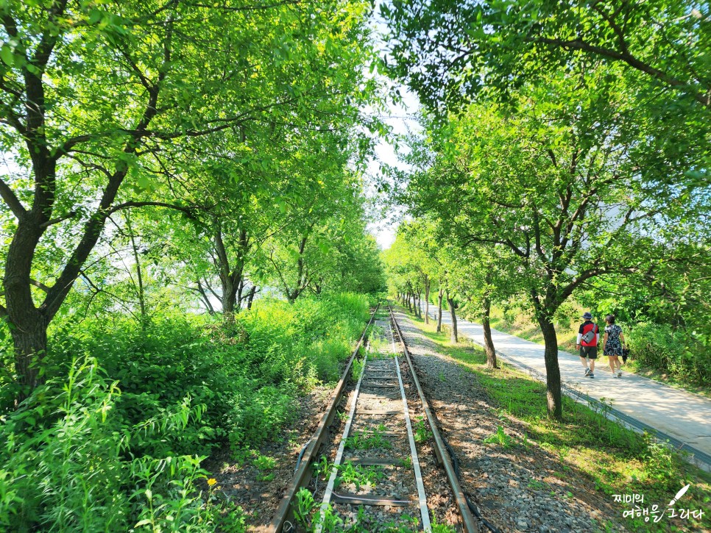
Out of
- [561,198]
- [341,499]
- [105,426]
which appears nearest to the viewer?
[105,426]

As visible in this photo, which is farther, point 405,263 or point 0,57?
point 405,263

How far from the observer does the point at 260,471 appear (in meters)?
4.94

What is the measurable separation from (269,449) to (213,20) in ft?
20.7

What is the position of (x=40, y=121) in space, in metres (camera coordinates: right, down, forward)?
(-3.86, -1.77, 4.05)

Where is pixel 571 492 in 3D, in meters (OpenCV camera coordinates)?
(3.05, 3.19, 4.67)

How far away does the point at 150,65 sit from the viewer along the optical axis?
3771 mm

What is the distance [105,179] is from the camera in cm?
665

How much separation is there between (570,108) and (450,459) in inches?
223

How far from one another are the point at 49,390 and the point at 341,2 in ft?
24.3

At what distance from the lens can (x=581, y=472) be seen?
5.41m

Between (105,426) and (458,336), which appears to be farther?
(458,336)

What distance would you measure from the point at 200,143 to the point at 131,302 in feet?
12.4

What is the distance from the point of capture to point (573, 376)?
11750 millimetres

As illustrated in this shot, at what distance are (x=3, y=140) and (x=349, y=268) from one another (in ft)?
72.0

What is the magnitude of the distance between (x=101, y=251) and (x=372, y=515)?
792cm

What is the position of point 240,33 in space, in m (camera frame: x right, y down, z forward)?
(-1.49, -3.02, 4.28)

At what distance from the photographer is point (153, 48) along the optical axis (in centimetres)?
376

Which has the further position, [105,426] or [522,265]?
[522,265]

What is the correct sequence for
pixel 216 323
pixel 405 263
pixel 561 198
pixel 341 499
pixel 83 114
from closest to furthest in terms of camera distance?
pixel 341 499
pixel 83 114
pixel 561 198
pixel 216 323
pixel 405 263

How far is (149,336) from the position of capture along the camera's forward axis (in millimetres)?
5691

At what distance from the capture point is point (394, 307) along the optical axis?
57656mm

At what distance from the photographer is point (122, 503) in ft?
9.43
